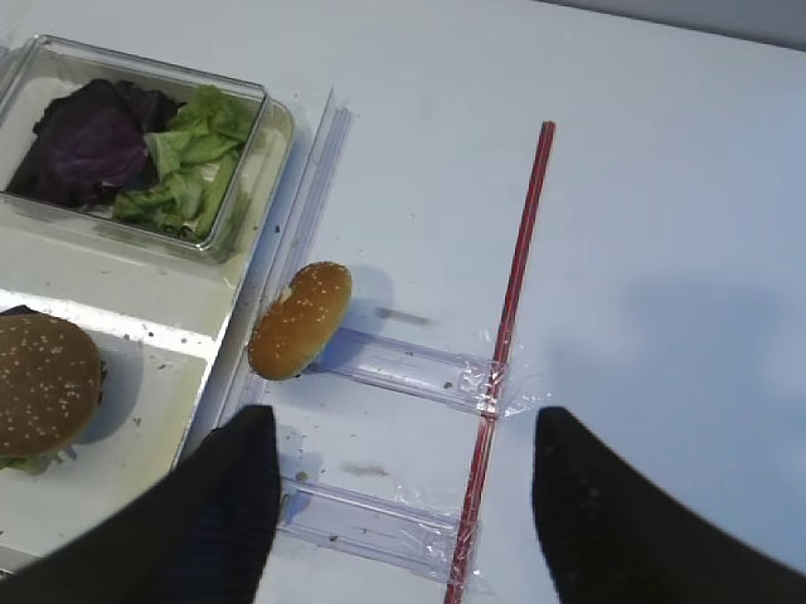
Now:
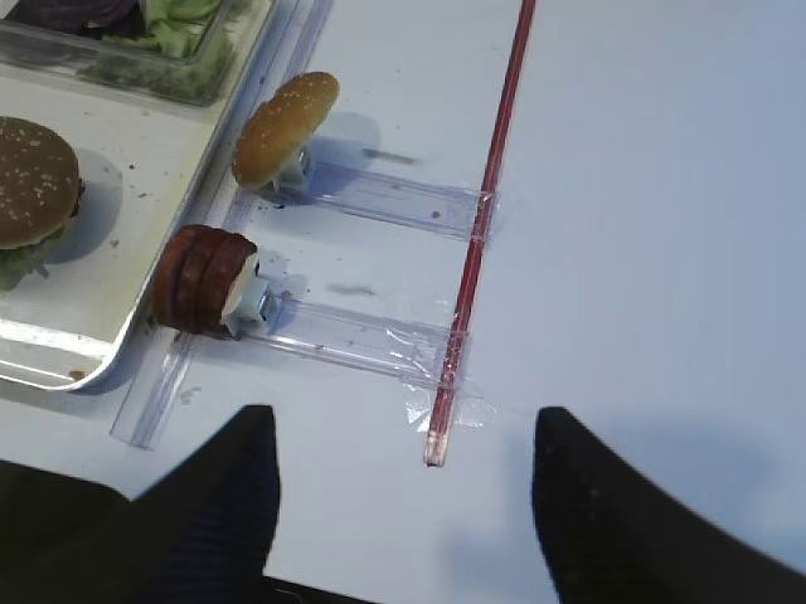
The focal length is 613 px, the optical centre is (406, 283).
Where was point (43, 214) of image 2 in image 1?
[68, 424]
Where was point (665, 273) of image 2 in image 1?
[677, 453]
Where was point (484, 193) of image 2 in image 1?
[496, 364]
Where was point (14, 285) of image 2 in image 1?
[43, 469]
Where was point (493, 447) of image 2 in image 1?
out of view
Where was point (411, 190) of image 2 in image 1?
[424, 356]
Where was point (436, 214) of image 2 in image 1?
[448, 385]
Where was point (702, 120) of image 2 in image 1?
[723, 272]
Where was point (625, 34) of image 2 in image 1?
[647, 169]
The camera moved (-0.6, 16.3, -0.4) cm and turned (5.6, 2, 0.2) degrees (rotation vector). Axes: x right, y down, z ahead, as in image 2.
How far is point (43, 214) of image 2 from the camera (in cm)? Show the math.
Match in image 1: (68, 424)
Lens distortion: small
With the camera's turn undone = (68, 424) rotated by (-5.6, -2, -0.2) degrees = (30, 494)
Parallax in y = 494 − 214 = 280 px
Pixels from centre = 494 − 283 = 211 px
Depth = (focal length × move down − pixels from centre × move ahead) ÷ parallax = (613 × 16.3 − 211 × (-0.4)) ÷ 280 = (9991.9 − (-84.4)) ÷ 280 = 10076.3 ÷ 280 = 36.0 cm
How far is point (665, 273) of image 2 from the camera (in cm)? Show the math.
Match in image 1: (677, 453)
Lens distortion: small
With the camera's turn undone = (677, 453) rotated by (-5.6, -2, -0.2) degrees = (661, 515)
Parallax in y = 515 − 273 = 242 px
Pixels from centre = 515 − 283 = 232 px
Depth = (focal length × move down − pixels from centre × move ahead) ÷ parallax = (613 × 16.3 − 232 × (-0.4)) ÷ 242 = (9991.9 − (-92.8)) ÷ 242 = 10084.7 ÷ 242 = 41.7 cm
